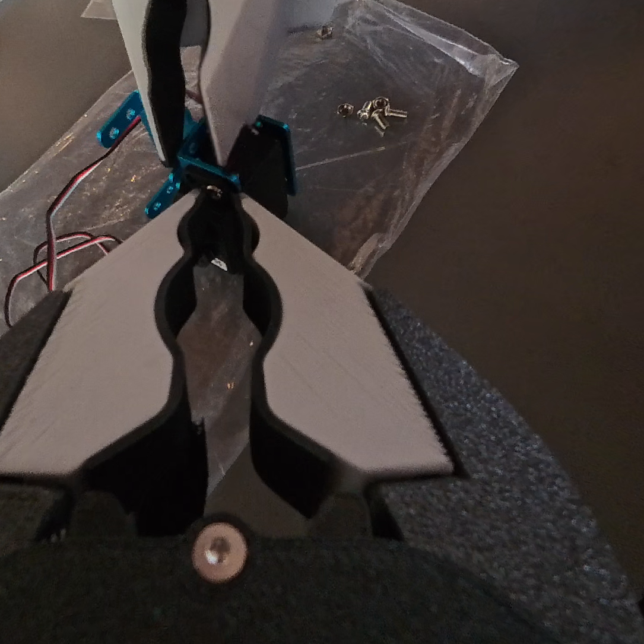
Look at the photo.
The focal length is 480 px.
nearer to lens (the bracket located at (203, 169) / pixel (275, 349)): Pixel (275, 349)
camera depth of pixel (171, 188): 16 centimetres
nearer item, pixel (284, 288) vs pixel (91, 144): Pixel (284, 288)
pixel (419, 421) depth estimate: 8 centimetres
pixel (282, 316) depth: 9 centimetres
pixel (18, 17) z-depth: 26 centimetres
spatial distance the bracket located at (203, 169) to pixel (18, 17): 26 centimetres
